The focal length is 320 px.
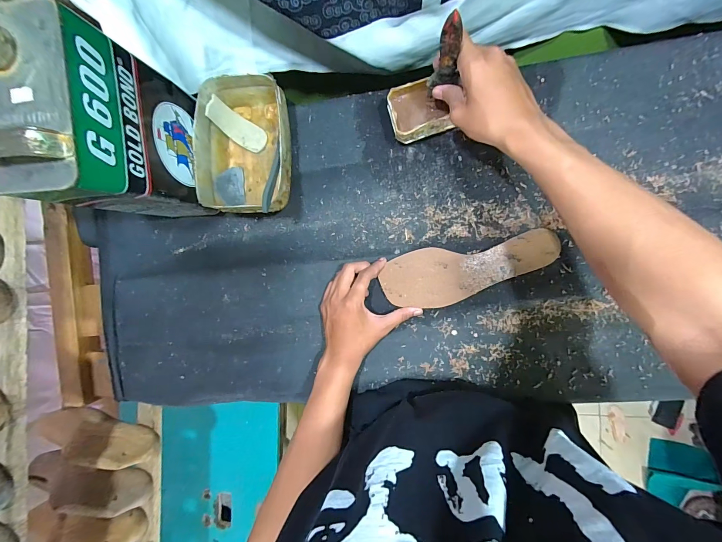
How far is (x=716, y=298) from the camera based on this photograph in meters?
0.23

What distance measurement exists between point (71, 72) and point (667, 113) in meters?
0.67

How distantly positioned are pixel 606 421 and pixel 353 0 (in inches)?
62.67

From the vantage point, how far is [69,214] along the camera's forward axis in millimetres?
549

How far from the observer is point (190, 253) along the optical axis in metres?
0.56

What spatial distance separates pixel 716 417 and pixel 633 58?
1.456 ft

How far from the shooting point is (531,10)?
597mm

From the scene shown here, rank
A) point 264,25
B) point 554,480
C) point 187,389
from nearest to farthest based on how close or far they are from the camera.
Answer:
point 554,480, point 187,389, point 264,25

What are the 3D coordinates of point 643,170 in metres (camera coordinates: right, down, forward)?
(0.396, -0.141, 0.454)

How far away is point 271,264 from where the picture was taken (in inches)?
20.28

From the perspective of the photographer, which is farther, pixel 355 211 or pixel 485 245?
pixel 355 211

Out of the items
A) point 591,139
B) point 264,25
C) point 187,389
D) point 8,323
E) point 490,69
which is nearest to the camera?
point 490,69

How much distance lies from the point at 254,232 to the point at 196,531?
0.81 meters

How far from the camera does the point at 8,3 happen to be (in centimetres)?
27.3

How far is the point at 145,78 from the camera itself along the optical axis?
0.37 meters

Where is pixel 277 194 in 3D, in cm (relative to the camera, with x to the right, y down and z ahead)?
(-11.2, -10.3, 43.3)

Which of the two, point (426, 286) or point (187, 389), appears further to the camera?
point (187, 389)

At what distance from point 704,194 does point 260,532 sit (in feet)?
2.25

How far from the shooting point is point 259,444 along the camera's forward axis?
0.84 meters

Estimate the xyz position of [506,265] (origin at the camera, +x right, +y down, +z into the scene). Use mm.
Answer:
(198, -8, 441)

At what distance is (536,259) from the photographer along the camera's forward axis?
0.44m

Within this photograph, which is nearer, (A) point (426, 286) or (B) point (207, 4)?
(A) point (426, 286)

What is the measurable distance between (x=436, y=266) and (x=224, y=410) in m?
0.68
